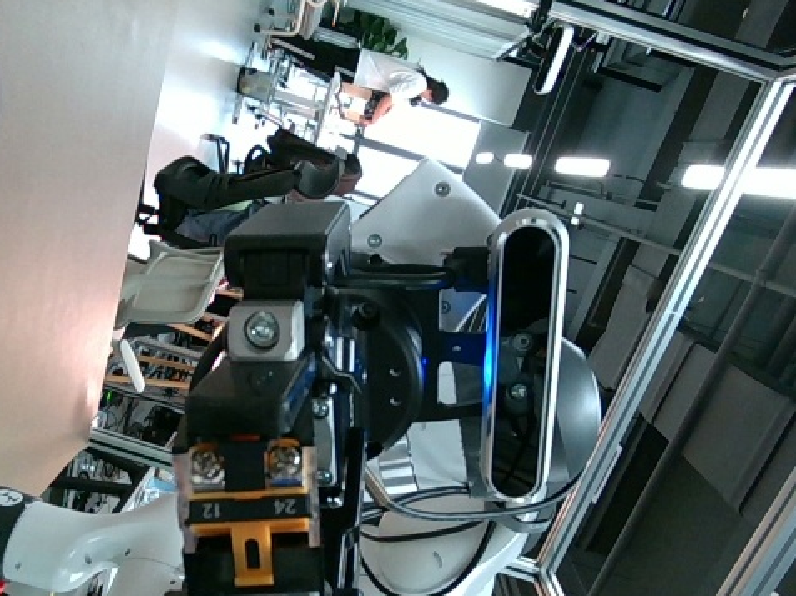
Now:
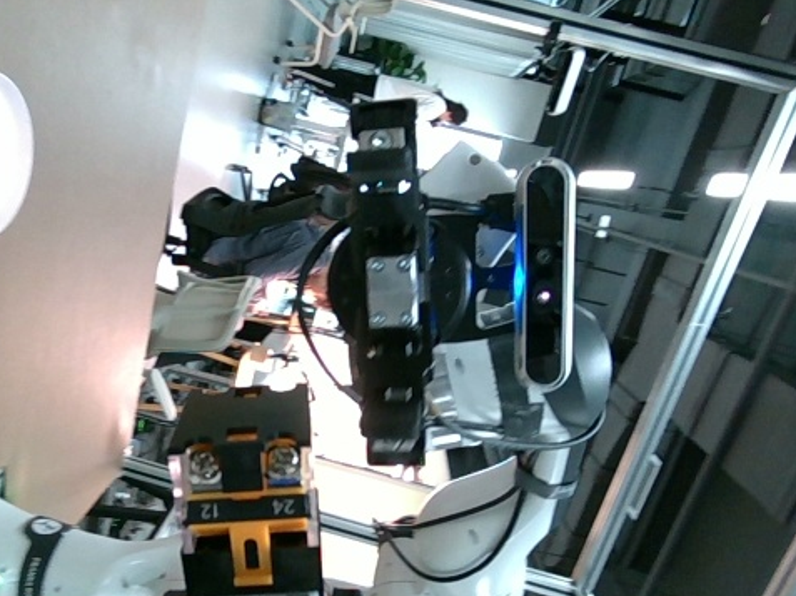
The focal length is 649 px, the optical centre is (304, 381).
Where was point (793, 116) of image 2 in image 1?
[774, 107]
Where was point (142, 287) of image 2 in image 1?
[114, 256]
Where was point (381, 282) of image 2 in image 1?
moved
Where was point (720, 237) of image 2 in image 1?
[694, 232]
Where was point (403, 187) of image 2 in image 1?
moved
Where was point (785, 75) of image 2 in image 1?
[768, 65]
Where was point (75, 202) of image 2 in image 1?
[45, 160]
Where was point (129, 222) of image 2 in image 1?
[101, 185]
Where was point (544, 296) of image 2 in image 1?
moved
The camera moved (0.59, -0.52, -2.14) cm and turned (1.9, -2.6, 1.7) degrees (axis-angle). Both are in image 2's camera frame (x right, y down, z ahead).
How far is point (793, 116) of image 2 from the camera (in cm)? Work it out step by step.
Same point in image 1: (774, 107)
Lens distortion: small
With the camera's turn undone = (774, 107) rotated by (-1.9, 2.6, -1.7) degrees = (805, 109)
Shift in x = 805 − 793 = 12 px
Pixels from centre = 805 − 304 = 501 px
Depth = (focal length × move right − pixels from centre × move ahead) ÷ shift = (649 × 0.59 − 501 × (-2.14)) ÷ 12 = (382.91 − (-1072.14)) ÷ 12 = 1455.05 ÷ 12 = 121.3 cm
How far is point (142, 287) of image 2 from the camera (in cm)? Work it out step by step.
Same point in image 1: (114, 256)
Lens distortion: small
With the camera's turn undone = (114, 256) rotated by (-1.9, 2.6, -1.7) degrees = (143, 285)
Shift in y = 285 − 287 = -2 px, too small to triangulate
Estimated depth ≈ 140.3 cm
